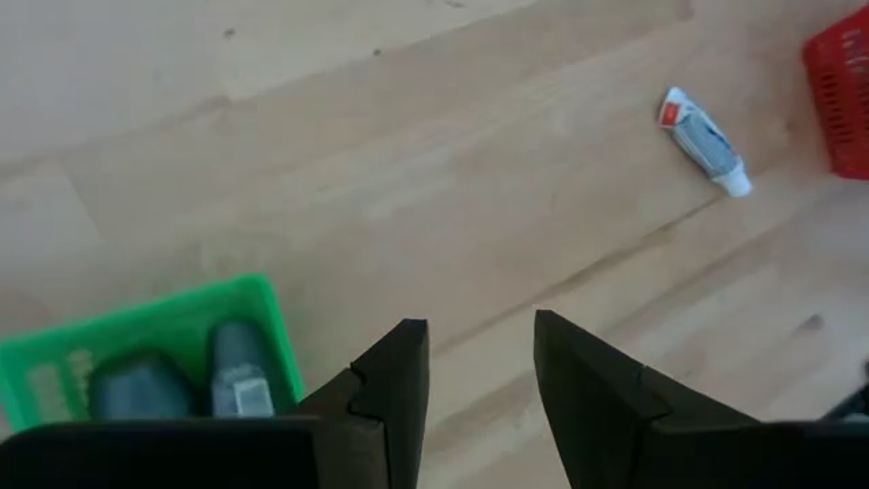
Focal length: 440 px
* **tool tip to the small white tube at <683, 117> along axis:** 24.7 cm.
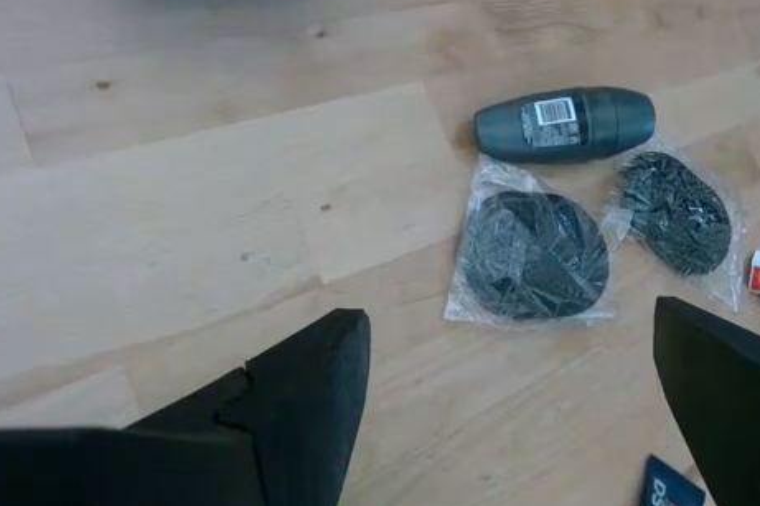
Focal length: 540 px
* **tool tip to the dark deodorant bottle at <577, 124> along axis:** 21.7 cm.
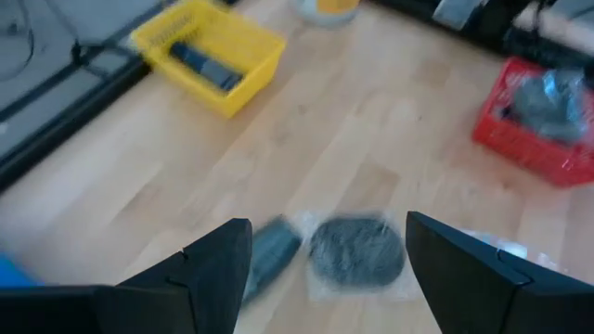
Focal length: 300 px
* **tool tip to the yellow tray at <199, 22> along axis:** 36.0 cm.
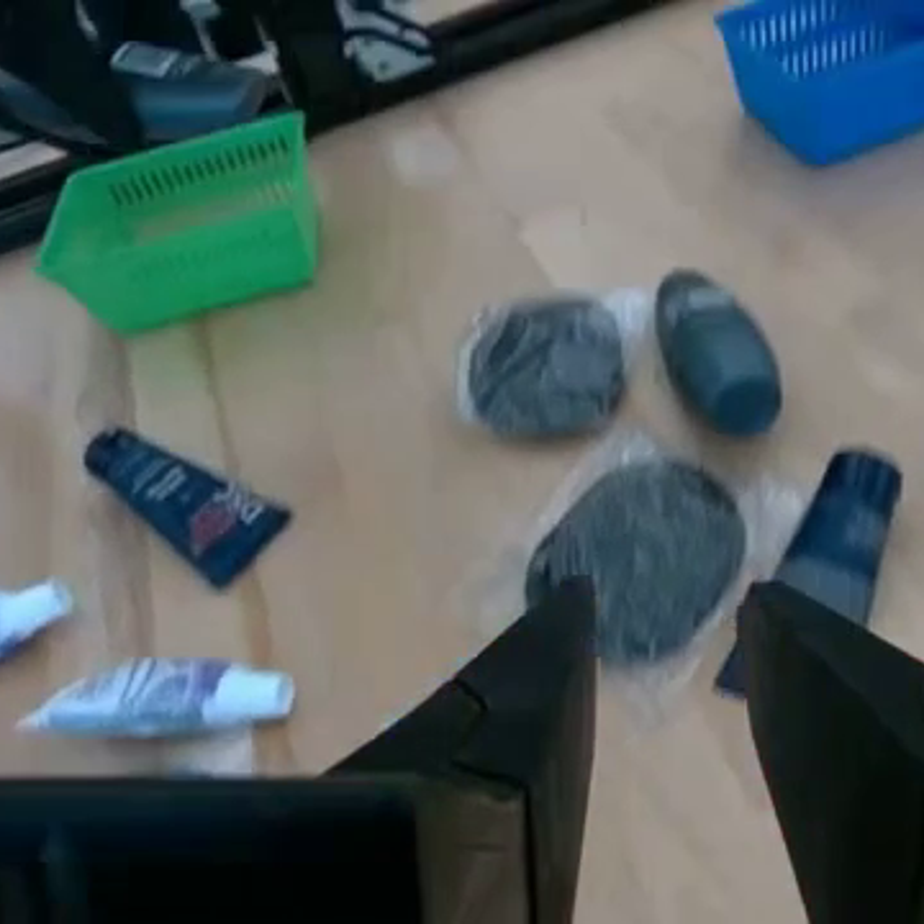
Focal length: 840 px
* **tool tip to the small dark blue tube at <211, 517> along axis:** 24.8 cm.
